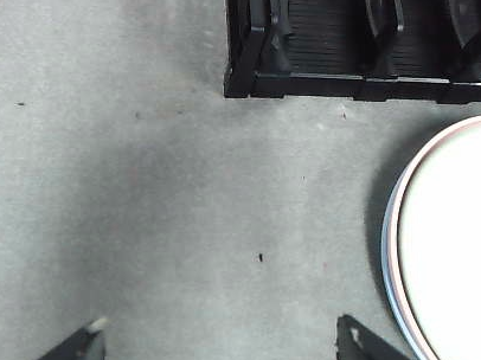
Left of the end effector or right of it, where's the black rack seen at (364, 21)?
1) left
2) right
2) right
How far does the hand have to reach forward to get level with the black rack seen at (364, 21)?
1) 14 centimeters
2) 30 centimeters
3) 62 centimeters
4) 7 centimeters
2) 30 centimeters
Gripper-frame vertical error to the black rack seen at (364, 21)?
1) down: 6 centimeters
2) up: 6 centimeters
2) up: 6 centimeters
